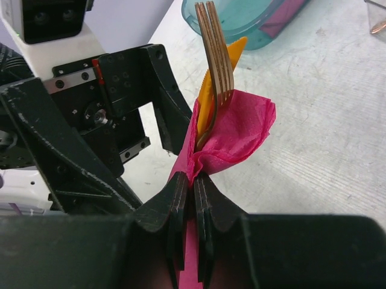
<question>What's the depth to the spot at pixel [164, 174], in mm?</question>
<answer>494 millimeters, roughly.</answer>
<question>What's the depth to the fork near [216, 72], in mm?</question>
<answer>125 millimeters, roughly.</answer>
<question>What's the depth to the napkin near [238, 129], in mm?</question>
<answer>136 millimeters, roughly.</answer>
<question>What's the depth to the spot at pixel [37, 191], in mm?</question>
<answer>407 millimeters, roughly.</answer>
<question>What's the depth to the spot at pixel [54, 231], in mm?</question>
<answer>32 millimeters, roughly.</answer>
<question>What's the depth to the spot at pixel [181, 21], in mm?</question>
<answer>649 millimeters, roughly.</answer>
